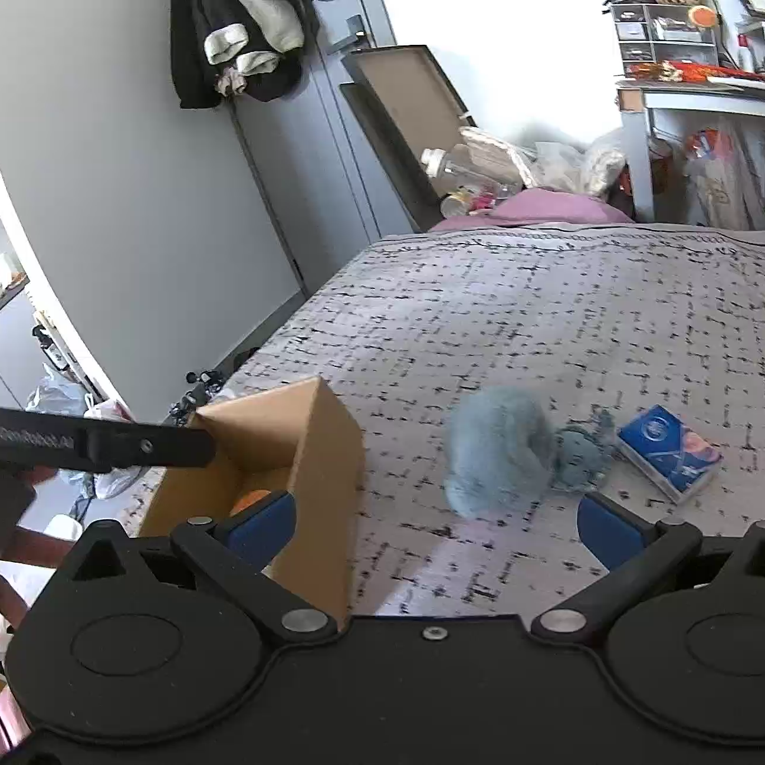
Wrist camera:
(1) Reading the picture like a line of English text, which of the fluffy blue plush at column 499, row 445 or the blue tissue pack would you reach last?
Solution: the blue tissue pack
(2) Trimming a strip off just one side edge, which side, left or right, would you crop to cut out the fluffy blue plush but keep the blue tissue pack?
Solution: left
